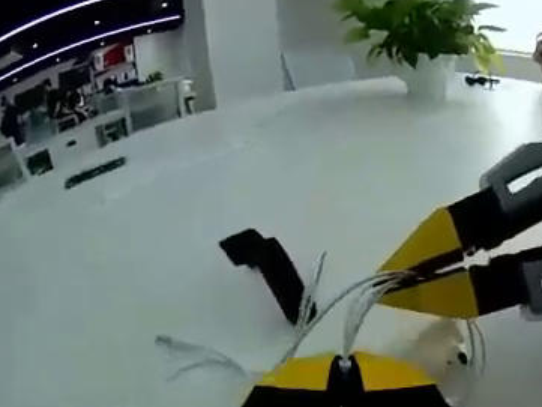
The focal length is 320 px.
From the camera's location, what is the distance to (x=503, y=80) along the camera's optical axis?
1086 millimetres

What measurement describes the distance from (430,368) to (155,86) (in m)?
2.266

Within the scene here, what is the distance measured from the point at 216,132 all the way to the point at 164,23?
17.211 feet

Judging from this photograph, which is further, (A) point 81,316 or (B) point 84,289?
(B) point 84,289

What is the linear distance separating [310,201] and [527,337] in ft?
0.771

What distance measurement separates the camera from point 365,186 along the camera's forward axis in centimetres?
32.8

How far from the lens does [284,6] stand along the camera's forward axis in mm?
3318

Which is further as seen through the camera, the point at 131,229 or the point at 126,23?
the point at 126,23

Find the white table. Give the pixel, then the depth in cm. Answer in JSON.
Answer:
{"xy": [143, 220], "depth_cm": 35.7}

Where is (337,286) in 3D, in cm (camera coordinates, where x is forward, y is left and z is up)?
(20.5, -4.3, -5.6)

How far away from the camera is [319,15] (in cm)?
293.0

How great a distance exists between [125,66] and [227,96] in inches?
131.07

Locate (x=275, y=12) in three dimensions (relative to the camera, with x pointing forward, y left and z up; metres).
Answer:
(2.534, 0.039, 1.733)

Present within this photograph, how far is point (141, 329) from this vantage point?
0.658 ft

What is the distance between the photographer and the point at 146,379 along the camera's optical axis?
162 millimetres

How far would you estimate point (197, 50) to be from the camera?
2.621 m

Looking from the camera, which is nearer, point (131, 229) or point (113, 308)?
point (113, 308)

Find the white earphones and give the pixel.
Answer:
(347, 310)

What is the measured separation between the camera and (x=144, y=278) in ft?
0.834
